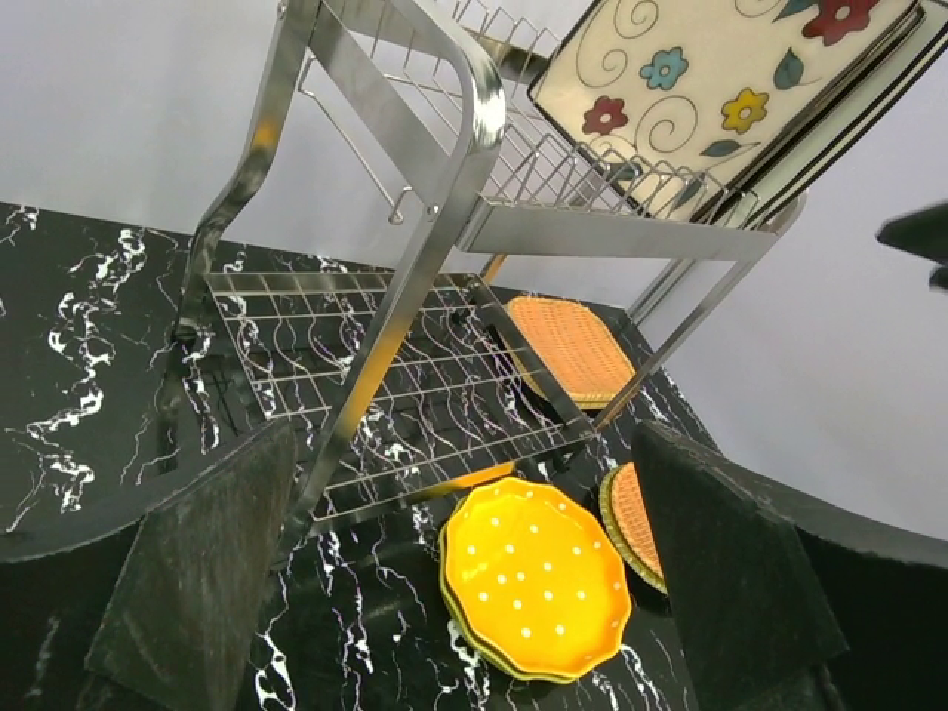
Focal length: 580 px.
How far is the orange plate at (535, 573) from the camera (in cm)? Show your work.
True span ≈ 19.2 cm
Edge pixels: (479, 488), (592, 667)
Span in pixels = √((592 − 479)² + (667 − 488)²) = 212 px
Depth = focal length × true span / span in pixels = 580 × 19.2 / 212 = 52.5 cm
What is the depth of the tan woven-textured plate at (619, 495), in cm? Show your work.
True span ≈ 13.1 cm
Edge pixels: (613, 470), (640, 576)
Span in pixels = √((640 − 613)² + (576 − 470)²) = 109 px
Depth = focal length × true span / span in pixels = 580 × 13.1 / 109 = 69.7 cm
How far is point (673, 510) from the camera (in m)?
0.121
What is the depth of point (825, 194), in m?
0.852
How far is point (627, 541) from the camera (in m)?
0.651
